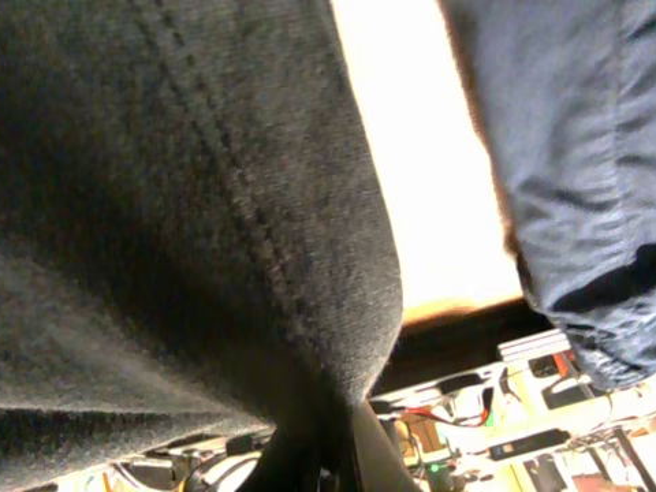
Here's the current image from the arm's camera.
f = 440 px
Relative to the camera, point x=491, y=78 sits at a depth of 8.7 cm.
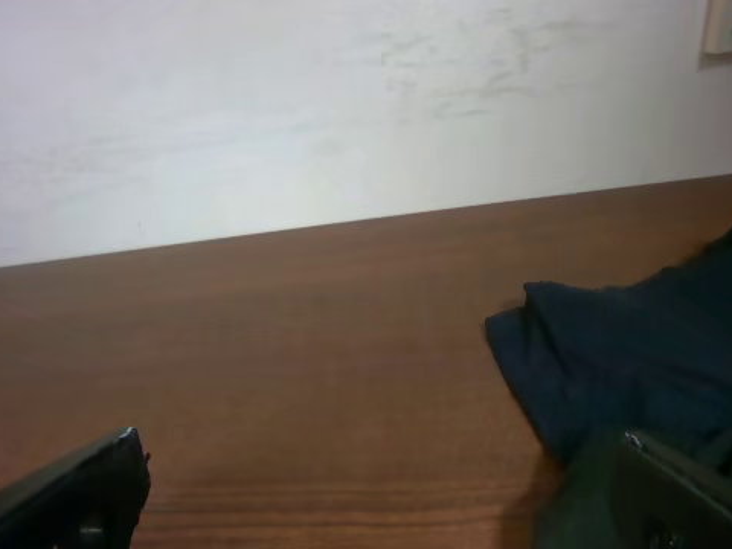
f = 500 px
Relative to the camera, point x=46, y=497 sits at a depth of 6.8 cm.
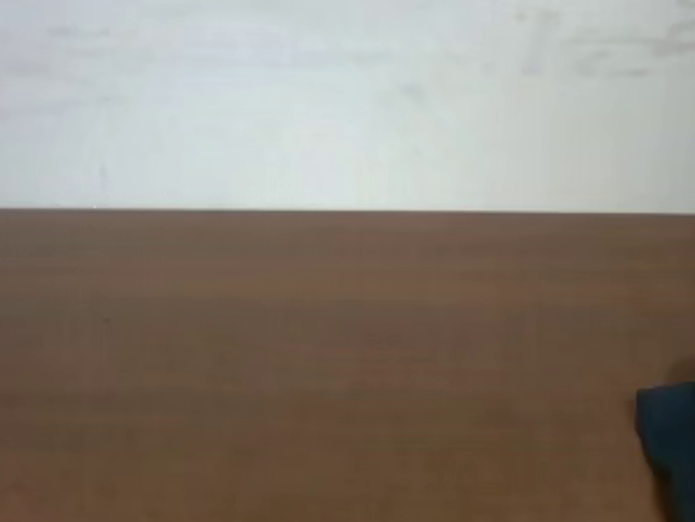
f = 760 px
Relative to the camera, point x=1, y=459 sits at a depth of 40.2 cm.
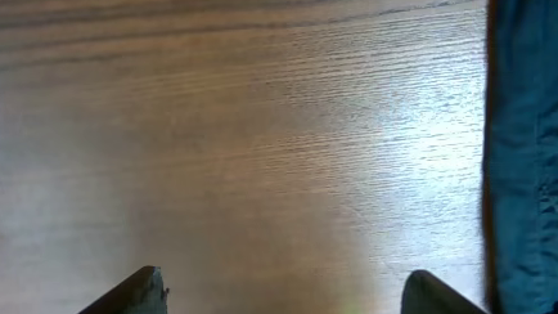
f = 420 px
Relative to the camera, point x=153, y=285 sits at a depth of 9.1 cm.
